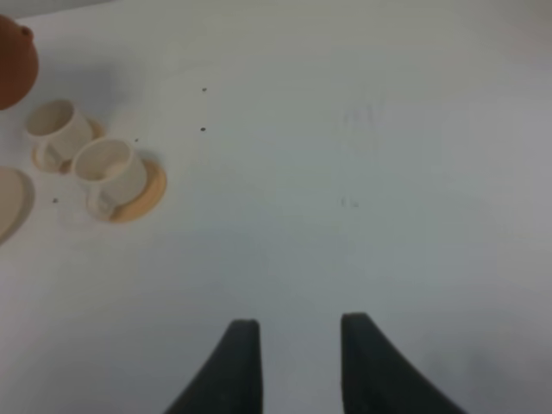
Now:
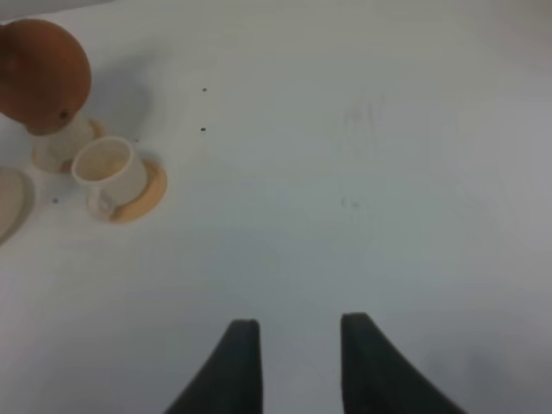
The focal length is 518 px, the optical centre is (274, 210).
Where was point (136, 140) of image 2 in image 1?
[136, 139]
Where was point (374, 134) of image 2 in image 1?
[373, 134]
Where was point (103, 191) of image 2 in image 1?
[103, 191]
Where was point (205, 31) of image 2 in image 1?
[204, 31]
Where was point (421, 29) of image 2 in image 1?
[420, 29]
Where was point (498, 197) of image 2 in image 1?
[497, 198]
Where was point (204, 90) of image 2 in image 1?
[204, 90]
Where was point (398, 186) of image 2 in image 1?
[397, 186]
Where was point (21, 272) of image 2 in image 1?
[20, 272]
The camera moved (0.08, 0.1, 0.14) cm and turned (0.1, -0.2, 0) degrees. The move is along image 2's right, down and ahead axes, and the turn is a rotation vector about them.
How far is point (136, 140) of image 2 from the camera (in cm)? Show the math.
In image 1: (136, 139)
Lens distortion: small
Corrected for the turn = (136, 139) rotated by (-0.1, 0.2, 0) degrees = (138, 140)
Disparity in x = 138 − 136 = 2 px, too small to triangulate
Estimated depth ≈ 54.3 cm
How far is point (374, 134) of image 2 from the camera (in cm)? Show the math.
In image 1: (373, 134)
Lens distortion: small
Corrected for the turn = (373, 134) rotated by (-0.1, 0.2, 0) degrees = (375, 135)
Disparity in x = 375 − 374 = 1 px, too small to triangulate
Estimated depth ≈ 49.7 cm
